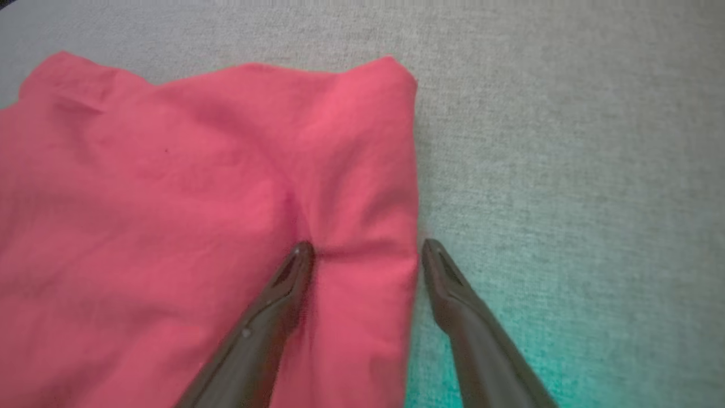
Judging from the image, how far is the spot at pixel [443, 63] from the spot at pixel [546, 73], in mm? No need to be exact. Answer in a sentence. That's roughly 40 millimetres.
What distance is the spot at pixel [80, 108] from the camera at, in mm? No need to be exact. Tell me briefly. Roughly 142 millimetres.
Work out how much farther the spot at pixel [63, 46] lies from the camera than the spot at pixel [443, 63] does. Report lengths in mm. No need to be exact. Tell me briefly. By about 73 millimetres.
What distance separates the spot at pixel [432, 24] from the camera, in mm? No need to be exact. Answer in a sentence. That's 126 millimetres.
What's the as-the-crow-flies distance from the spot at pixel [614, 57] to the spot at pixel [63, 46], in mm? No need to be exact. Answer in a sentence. I get 338 millimetres.
